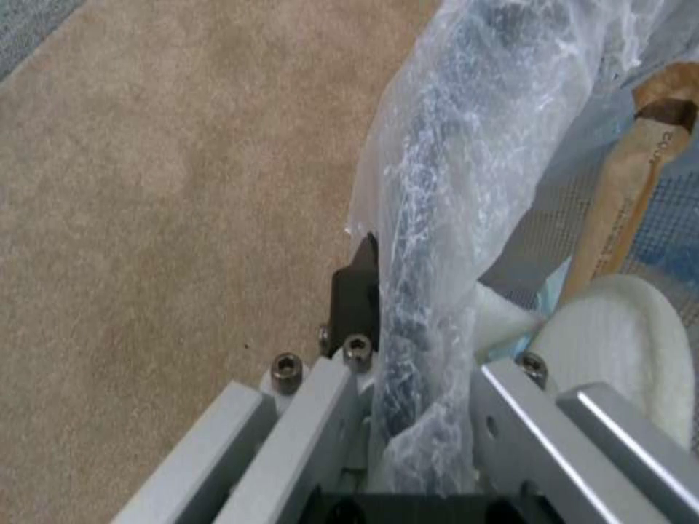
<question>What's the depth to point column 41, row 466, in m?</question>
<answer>Around 0.311m.</answer>
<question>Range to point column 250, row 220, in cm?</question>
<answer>Around 44.8cm.</answer>
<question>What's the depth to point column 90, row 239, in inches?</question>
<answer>Around 15.5in.</answer>
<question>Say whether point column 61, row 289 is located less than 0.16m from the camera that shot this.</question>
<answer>No.</answer>
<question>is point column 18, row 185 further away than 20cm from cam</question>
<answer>Yes.</answer>
